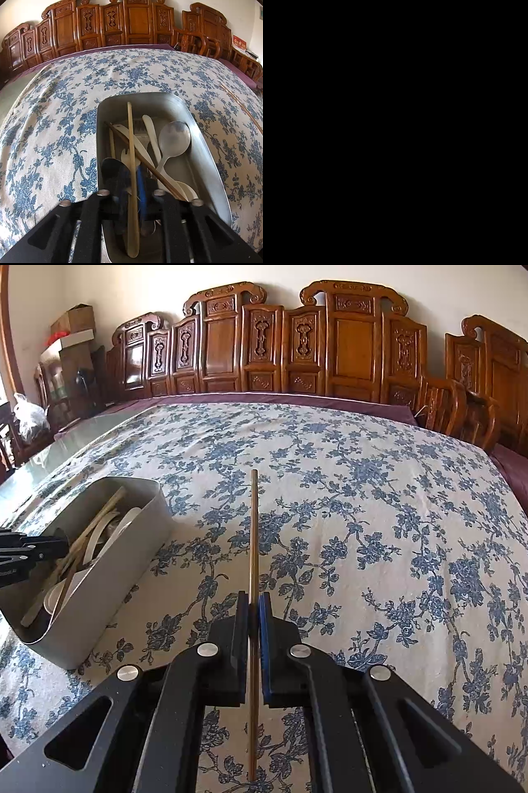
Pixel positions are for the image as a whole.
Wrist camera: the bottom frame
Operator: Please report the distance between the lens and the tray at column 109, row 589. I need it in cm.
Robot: That's 18.5 centimetres.
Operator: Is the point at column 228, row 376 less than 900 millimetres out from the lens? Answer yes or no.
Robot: no
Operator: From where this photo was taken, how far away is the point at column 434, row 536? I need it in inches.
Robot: Somewhere near 9.7 inches.
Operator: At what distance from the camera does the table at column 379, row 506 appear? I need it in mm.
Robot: 286 millimetres from the camera.
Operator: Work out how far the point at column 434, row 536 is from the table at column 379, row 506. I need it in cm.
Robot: Straight line: 7.7 centimetres.
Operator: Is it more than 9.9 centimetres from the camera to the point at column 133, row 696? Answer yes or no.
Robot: no
